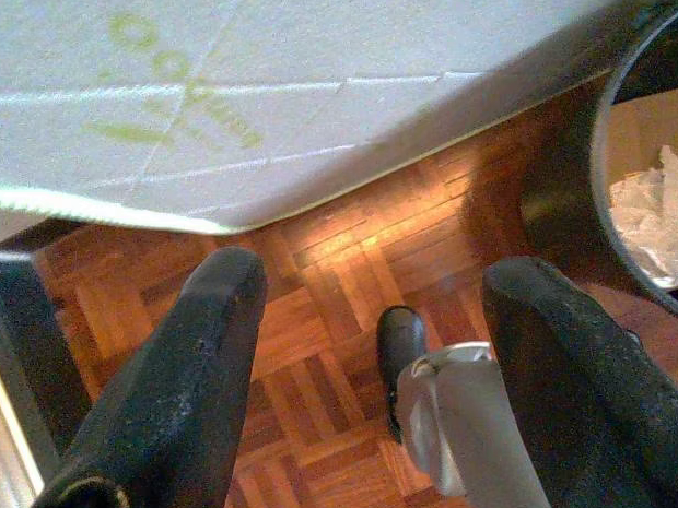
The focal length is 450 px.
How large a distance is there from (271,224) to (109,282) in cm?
26.7

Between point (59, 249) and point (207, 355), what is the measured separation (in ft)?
2.40

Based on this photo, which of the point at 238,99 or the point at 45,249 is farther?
the point at 45,249

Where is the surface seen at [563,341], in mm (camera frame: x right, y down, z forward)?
(35, 14, 68)

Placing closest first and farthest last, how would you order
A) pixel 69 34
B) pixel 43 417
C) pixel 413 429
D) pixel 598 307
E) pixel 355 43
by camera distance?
1. pixel 598 307
2. pixel 69 34
3. pixel 355 43
4. pixel 413 429
5. pixel 43 417

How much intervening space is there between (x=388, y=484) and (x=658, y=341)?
0.42 metres

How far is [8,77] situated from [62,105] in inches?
1.04

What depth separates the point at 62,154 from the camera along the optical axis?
22.1 centimetres

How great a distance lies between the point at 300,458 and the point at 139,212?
460 mm

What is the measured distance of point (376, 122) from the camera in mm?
363

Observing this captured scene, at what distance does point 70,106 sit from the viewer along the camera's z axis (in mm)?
187

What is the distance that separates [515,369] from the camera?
8.6 centimetres

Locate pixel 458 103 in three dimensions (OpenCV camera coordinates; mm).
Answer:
(111, -140, 408)

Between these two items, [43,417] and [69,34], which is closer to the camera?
[69,34]

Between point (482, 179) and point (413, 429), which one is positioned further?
point (482, 179)

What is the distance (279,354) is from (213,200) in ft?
1.04

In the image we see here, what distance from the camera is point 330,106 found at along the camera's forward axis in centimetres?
29.3

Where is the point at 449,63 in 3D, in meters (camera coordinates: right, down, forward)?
(0.078, -0.134, 0.308)

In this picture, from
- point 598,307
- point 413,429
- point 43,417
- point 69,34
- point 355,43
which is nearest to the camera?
point 598,307

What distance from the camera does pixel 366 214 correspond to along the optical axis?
0.62 metres

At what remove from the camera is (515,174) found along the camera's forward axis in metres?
0.59

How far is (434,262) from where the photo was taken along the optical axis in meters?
0.61

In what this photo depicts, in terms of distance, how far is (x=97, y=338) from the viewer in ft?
2.19
